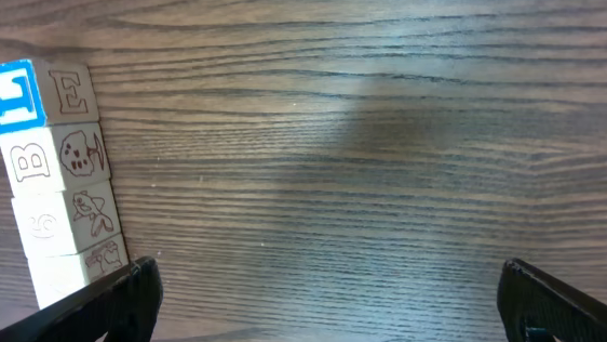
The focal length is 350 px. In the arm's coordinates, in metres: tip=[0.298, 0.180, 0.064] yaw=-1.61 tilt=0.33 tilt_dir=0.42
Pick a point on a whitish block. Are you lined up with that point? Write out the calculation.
Whitish block: pixel (63, 274)
Spot straight below the gripper: (350, 203)
Gap right in the image: about -0.133 m
Gap up in the image: about -0.034 m
Image right, in the arm's axes = (cos(yaw), sin(yaw)) = (cos(-1.61), sin(-1.61)) = (-0.039, -0.999)
Image up, in the arm's axes = (-sin(yaw), cos(yaw)) = (0.999, -0.039)
Move = gap right * image right + gap up * image up = -0.133 * (-0.039, -0.999) + (-0.034) * (0.999, -0.039) = (-0.029, 0.134) m
Target = tip + move = (0.298, 0.180) + (-0.029, 0.134) = (0.269, 0.314) m
Length of the move = sqrt((-0.029)^2 + 0.134^2) = 0.137 m
Lined up (within 0.02 m)? 0.137 >= 0.02, so no
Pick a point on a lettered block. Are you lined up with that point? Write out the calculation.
Lettered block: pixel (41, 95)
Spot straight below the gripper: (350, 203)
Gap right in the image: about -0.135 m
Gap up in the image: about 0.049 m
Image right, in the arm's axes = (cos(yaw), sin(yaw)) = (cos(-1.61), sin(-1.61)) = (-0.039, -0.999)
Image up, in the arm's axes = (-sin(yaw), cos(yaw)) = (0.999, -0.039)
Move = gap right * image right + gap up * image up = -0.135 * (-0.039, -0.999) + 0.049 * (0.999, -0.039) = (0.054, 0.133) m
Target = tip + move = (0.298, 0.180) + (0.054, 0.133) = (0.352, 0.313) m
Length of the move = sqrt(0.054^2 + 0.133^2) = 0.144 m
Lined up (within 0.02 m)? 0.144 >= 0.02, so no
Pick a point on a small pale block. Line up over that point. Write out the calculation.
Small pale block: pixel (67, 220)
Spot straight below the gripper: (350, 203)
Gap right in the image: about -0.129 m
Gap up in the image: about -0.008 m
Image right, in the arm's axes = (cos(yaw), sin(yaw)) = (cos(-1.61), sin(-1.61)) = (-0.039, -0.999)
Image up, in the arm's axes = (-sin(yaw), cos(yaw)) = (0.999, -0.039)
Move = gap right * image right + gap up * image up = -0.129 * (-0.039, -0.999) + (-0.008) * (0.999, -0.039) = (-0.003, 0.129) m
Target = tip + move = (0.298, 0.180) + (-0.003, 0.129) = (0.295, 0.309) m
Length of the move = sqrt((-0.003)^2 + 0.129^2) = 0.129 m
Lined up before the move (within 0.02 m)? 0.129 >= 0.02, so no
